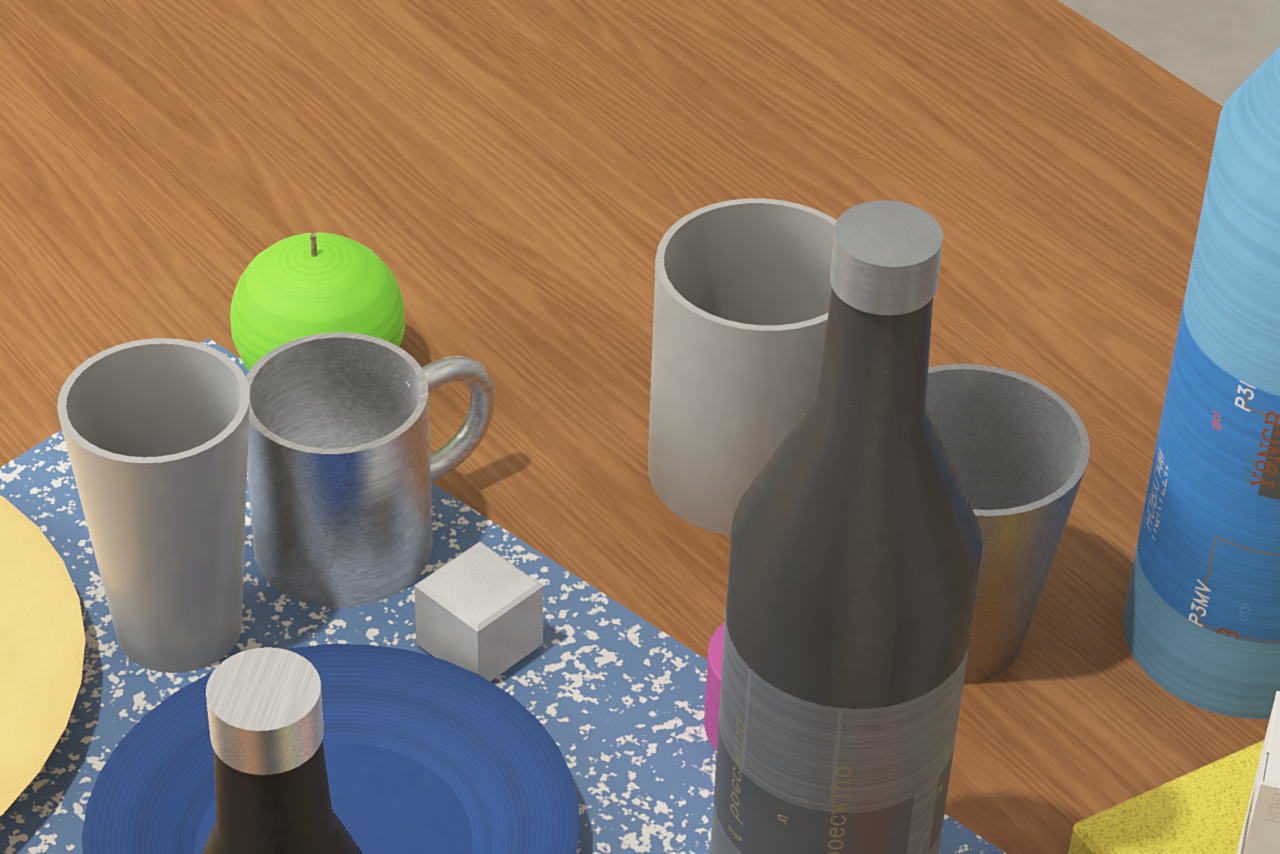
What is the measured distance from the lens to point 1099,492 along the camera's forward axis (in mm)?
1175

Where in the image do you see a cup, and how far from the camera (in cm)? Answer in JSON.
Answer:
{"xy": [164, 503], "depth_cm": 101.8}

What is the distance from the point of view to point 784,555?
85.5 cm

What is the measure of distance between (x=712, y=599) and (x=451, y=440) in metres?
0.122

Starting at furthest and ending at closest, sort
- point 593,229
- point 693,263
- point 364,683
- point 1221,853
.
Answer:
1. point 593,229
2. point 693,263
3. point 364,683
4. point 1221,853

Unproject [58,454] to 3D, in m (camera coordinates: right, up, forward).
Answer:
(-0.234, -0.011, 1.175)

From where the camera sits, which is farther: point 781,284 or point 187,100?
point 187,100

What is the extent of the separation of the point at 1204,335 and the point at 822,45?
45.3 centimetres

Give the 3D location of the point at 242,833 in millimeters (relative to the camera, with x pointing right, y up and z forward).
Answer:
(-107, -109, 783)

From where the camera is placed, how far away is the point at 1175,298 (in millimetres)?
1270

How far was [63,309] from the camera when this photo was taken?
1244mm

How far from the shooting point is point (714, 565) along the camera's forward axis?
1137 millimetres

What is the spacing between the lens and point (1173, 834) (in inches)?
39.51

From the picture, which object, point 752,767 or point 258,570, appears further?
point 258,570

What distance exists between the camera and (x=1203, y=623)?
1.061 metres

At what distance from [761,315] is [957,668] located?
0.312 meters

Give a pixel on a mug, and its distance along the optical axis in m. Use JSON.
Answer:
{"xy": [359, 494], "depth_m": 1.077}

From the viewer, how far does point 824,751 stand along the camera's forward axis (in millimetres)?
890

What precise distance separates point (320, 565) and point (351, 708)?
0.065 meters
